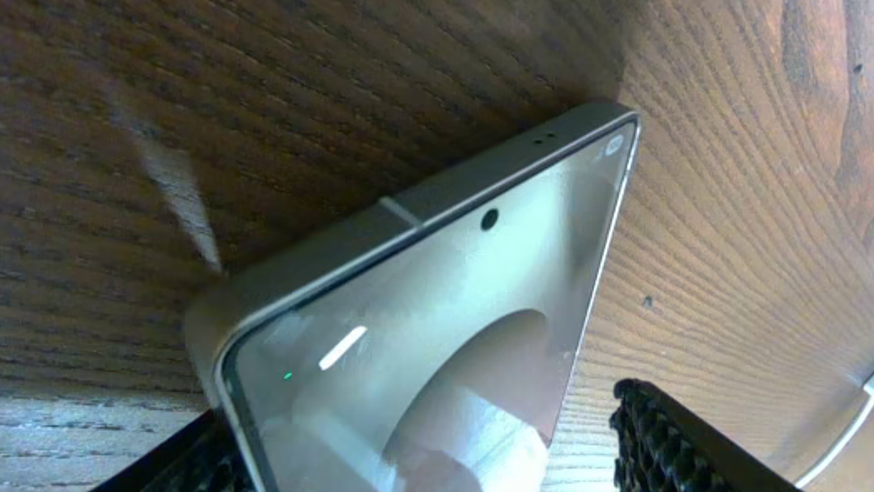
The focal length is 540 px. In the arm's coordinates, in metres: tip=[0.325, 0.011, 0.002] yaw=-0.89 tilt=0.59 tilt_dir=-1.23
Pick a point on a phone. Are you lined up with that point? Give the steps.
Phone: at (437, 301)
Spot straight below the gripper: (435, 387)
Gap right in the picture ~ 0.001 m
Gap up in the picture ~ 0.022 m
Picture right, in the arm's axes = (cos(yaw), sin(yaw)) = (cos(-0.89), sin(-0.89)) = (0.629, -0.777)
Picture up, in the arm's axes = (-sin(yaw), cos(yaw)) = (0.777, 0.629)
Move = gap right * picture right + gap up * picture up = 0.001 * (0.629, -0.777) + 0.022 * (0.777, 0.629) = (0.018, 0.013) m
Goal = tip + move = (0.325, 0.011) + (0.018, 0.013) = (0.343, 0.024) m
Distance to move = sqrt(0.018**2 + 0.013**2) = 0.022 m
Lined up (within 0.02 m)? 0.022 >= 0.02, so no
